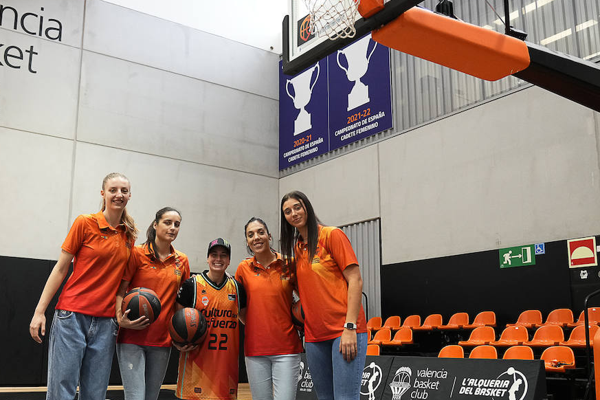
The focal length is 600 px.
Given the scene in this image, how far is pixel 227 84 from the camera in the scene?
13.4 m

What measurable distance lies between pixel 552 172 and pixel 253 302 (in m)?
6.91

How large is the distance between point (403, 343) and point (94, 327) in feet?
22.3

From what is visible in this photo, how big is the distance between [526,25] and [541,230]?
3.20 meters

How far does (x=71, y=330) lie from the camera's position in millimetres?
2879

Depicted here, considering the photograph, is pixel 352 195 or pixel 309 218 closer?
pixel 309 218

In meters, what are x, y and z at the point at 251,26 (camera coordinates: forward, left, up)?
(14.04, 1.15, 4.03)

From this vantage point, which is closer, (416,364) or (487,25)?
(416,364)

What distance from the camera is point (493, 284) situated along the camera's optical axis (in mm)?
9418

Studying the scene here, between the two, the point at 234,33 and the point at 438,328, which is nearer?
the point at 438,328

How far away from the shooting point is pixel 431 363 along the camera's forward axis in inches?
245

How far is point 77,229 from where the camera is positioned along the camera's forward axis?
3029 millimetres

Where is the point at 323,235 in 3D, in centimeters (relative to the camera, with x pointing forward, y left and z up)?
(326, -12, -19)

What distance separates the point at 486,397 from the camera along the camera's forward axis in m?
5.59

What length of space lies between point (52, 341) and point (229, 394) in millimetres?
981

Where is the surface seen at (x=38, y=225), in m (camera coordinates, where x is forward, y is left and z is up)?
(10.45, 4.77, -0.45)

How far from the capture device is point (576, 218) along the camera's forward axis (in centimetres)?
863

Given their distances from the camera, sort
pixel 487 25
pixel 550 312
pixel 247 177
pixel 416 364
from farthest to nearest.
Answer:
pixel 247 177
pixel 487 25
pixel 550 312
pixel 416 364

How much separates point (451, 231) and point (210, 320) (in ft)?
24.7

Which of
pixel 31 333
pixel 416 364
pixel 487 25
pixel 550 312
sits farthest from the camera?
pixel 487 25

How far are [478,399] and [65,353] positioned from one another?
411 cm

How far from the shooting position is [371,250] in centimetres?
1148

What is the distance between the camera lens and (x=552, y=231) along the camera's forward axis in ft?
29.1
